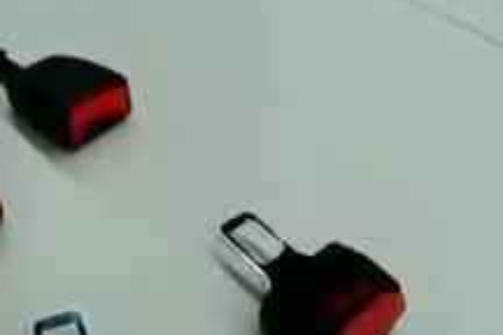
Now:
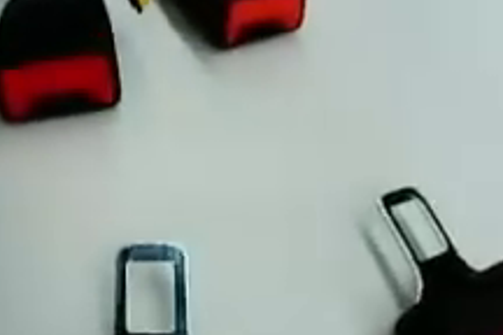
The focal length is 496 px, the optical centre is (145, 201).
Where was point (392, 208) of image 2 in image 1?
[231, 233]
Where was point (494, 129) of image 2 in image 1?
[315, 140]
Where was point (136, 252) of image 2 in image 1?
[46, 323]
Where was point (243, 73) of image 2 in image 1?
[95, 163]
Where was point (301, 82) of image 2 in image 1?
[142, 157]
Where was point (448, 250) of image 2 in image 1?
[285, 249]
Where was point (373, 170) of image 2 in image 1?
[215, 207]
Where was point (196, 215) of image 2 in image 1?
[84, 283]
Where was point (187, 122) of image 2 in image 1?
[59, 215]
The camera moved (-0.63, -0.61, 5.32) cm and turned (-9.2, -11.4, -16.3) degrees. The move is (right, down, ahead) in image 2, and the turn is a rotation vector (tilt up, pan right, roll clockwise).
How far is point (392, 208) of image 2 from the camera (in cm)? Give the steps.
Match in image 1: (231, 233)
Lens distortion: too large to triangulate
Depth ≈ 16.8 cm
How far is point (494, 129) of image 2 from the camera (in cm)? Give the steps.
Match in image 1: (315, 140)
Lens distortion: too large to triangulate
Depth ≈ 20.6 cm
